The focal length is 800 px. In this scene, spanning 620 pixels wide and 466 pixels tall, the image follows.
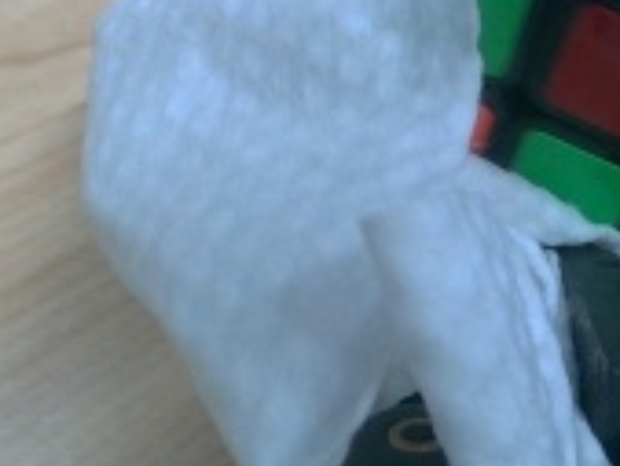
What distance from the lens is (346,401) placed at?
0.084m

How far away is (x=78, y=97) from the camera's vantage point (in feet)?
0.430

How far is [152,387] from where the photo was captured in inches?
4.23

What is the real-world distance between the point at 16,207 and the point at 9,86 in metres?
0.022

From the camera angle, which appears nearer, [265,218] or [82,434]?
[265,218]

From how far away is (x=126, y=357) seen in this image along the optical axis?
11.0 cm

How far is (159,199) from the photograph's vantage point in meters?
0.090

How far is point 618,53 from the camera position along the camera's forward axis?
0.076m

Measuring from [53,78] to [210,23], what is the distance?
0.175 ft

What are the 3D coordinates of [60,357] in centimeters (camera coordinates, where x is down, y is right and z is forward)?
(1.6, -3.1, 11.0)

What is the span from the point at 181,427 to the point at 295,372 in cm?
2.6

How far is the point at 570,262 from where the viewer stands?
3.31 inches

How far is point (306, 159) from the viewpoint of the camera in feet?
0.272

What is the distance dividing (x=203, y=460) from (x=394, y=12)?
56 mm

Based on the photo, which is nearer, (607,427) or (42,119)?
(607,427)

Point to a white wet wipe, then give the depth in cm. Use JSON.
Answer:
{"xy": [291, 155], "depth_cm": 8.4}

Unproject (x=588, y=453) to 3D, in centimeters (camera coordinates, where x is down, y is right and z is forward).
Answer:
(2.2, 2.7, 7.4)
